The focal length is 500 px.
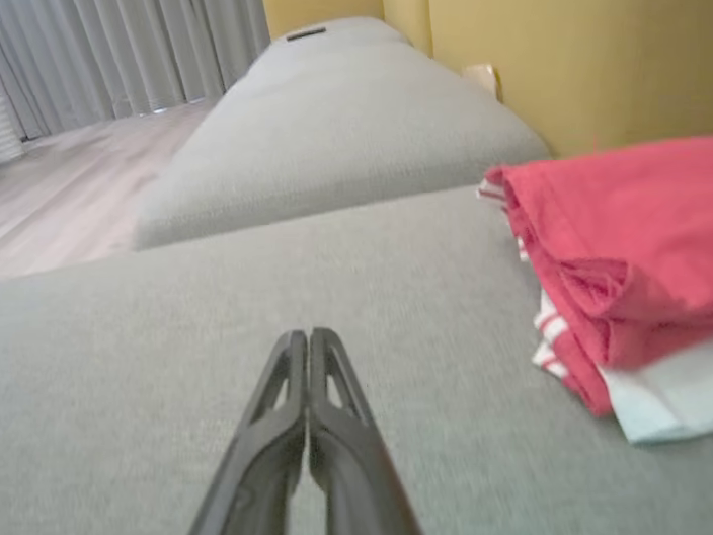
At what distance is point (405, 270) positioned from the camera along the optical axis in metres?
0.308

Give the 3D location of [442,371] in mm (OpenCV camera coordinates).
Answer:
(38, 47, 227)

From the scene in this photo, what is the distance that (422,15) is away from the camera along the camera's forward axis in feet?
5.165

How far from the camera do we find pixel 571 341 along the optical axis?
210 mm

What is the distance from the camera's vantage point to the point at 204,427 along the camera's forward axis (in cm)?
21.4

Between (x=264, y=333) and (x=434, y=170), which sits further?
(x=434, y=170)

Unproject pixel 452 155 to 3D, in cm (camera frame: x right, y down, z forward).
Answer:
(11.3, -13.4, 62.7)

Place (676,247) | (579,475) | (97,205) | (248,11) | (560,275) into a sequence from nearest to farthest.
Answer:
(579,475), (676,247), (560,275), (97,205), (248,11)

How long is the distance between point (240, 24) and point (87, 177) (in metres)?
1.761

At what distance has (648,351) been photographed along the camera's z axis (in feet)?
0.647

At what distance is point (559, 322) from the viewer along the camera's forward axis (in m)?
0.222

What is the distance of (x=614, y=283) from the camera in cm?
19.5

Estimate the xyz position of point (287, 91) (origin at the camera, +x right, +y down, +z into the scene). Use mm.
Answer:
(-135, -337, 978)

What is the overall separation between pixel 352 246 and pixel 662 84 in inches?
15.25

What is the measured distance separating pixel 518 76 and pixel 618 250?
26.12 inches

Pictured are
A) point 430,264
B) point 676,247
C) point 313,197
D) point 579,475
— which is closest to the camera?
point 579,475

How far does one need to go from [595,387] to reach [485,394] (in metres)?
0.041

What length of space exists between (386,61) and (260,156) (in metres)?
0.562

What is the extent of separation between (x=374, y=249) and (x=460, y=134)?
1.209ft

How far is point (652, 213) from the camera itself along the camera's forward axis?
228 mm

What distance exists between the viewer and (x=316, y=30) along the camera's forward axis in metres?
2.021

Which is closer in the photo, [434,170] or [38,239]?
[434,170]

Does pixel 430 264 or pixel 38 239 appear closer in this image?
pixel 430 264
